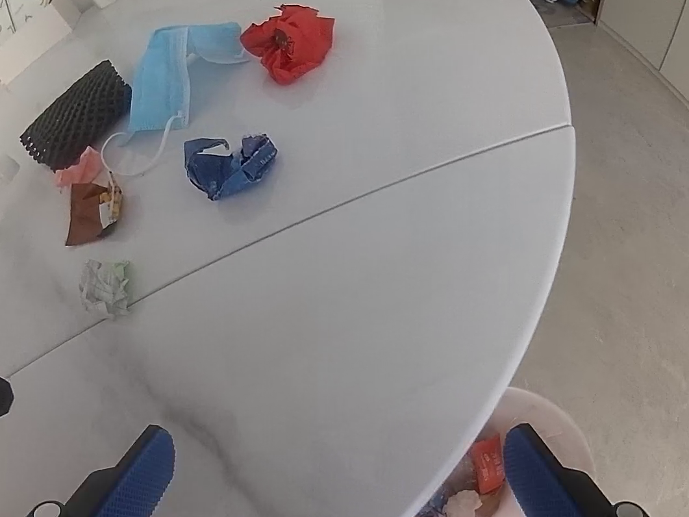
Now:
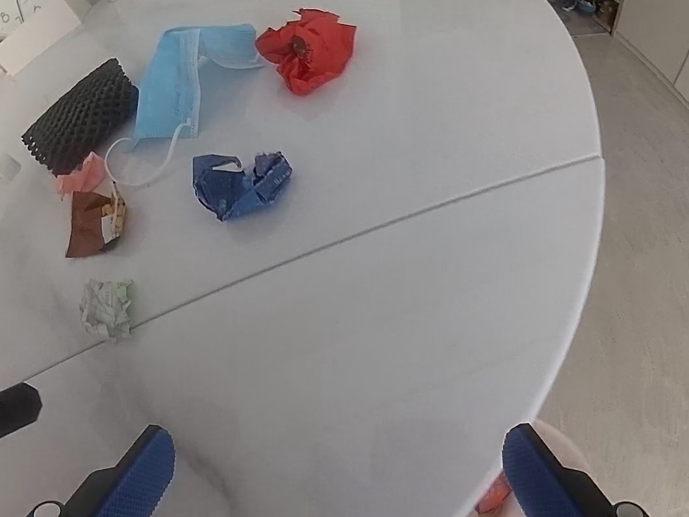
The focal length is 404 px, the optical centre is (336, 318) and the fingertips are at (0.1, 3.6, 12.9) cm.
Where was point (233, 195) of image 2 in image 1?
[222, 176]
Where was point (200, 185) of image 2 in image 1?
[192, 167]
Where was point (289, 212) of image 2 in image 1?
[276, 189]
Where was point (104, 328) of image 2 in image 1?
[103, 305]
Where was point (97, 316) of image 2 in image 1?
[96, 294]
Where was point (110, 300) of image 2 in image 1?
[108, 278]
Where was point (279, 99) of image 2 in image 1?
[264, 90]
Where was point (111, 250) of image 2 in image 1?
[109, 235]
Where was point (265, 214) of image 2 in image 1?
[253, 191]
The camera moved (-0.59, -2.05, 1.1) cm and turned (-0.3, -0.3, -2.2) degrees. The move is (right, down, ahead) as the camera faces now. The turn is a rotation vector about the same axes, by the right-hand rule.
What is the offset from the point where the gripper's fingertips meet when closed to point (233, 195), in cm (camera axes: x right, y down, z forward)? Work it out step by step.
Same point in image 1: (222, 176)
Lens distortion: too large to triangulate
Depth ≈ 21.7 cm
Right of the camera ≈ -5.9 cm
Down from the camera ≈ -7.0 cm
Offset = (right, down, depth) − fingertips = (-5.9, -7.0, 21.7) − (0.1, 3.6, 12.9) = (-6.0, -10.6, 8.8) cm
Would closing now pinch that exact spot? no
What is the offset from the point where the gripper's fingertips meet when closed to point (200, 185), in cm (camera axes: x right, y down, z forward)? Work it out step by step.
Same point in image 1: (192, 167)
Lens distortion: too large to triangulate
Depth ≈ 20.4 cm
Right of the camera ≈ -7.4 cm
Down from the camera ≈ -7.3 cm
Offset = (right, down, depth) − fingertips = (-7.4, -7.3, 20.4) − (0.1, 3.6, 12.9) = (-7.5, -10.9, 7.5) cm
Would closing now pinch that exact spot? no
